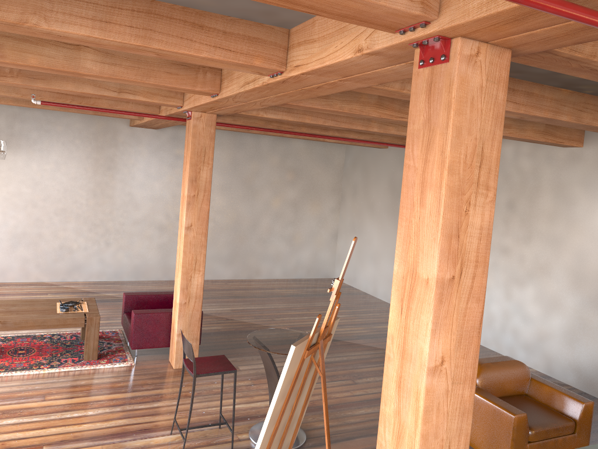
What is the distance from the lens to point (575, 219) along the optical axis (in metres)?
6.85

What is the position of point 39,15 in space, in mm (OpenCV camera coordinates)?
(-1363, -971, 2717)

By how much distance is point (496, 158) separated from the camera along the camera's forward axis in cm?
221

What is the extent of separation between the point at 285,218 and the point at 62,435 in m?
7.66

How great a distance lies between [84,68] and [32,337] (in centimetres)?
428

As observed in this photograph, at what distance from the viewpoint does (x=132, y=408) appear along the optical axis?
5.14m

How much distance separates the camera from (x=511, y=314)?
25.3ft

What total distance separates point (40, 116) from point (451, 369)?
30.7 ft

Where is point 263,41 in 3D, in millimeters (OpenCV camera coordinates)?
(-222, -1002, 3256)

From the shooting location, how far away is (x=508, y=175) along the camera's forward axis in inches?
311

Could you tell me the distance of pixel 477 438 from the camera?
4792 millimetres

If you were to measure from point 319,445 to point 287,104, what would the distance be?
3205mm

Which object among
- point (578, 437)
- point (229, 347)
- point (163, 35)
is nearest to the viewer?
point (163, 35)

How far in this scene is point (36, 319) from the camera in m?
5.92

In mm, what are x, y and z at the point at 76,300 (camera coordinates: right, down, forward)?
(-2935, 1311, 6815)

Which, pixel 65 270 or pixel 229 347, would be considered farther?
pixel 65 270

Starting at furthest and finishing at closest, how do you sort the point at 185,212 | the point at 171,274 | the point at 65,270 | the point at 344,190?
the point at 344,190
the point at 171,274
the point at 65,270
the point at 185,212

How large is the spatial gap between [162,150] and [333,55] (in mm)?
8274

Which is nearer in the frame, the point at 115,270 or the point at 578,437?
the point at 578,437

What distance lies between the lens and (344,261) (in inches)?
477

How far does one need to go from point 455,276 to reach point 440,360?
0.36 meters

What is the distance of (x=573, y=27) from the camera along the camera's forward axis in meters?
1.85
